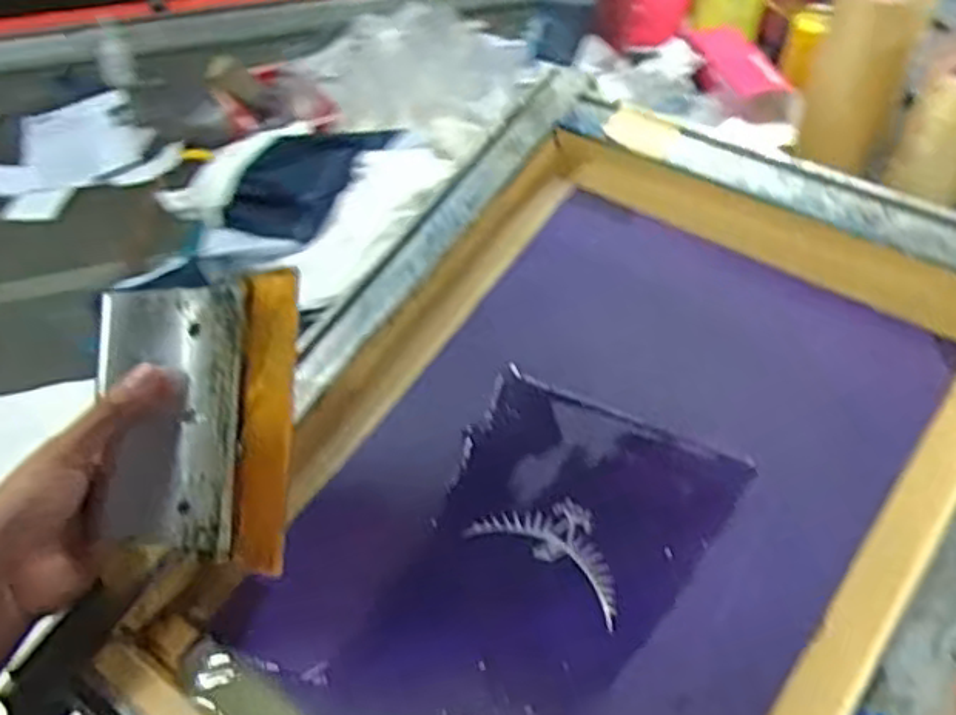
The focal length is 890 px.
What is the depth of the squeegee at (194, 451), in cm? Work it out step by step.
Edges: (274, 269), (260, 575)
Physical size ~ 17.2 cm
Size in pixels = sqrt((274 - 260)**2 + (575 - 269)**2) = 306 px
Depth = focal length * physical size / size in pixels = 890 * 17.2 / 306 = 50.0 cm
